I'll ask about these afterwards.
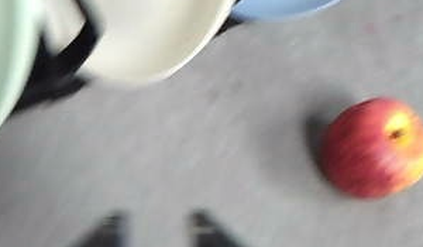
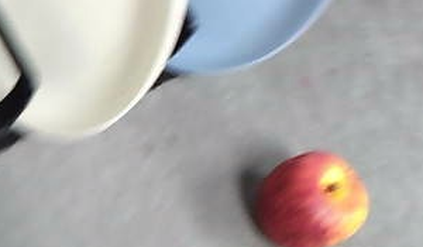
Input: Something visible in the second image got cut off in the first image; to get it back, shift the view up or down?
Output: Up
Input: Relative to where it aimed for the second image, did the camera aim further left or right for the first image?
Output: Left
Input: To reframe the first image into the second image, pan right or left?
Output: Right
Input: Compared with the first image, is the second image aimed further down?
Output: No
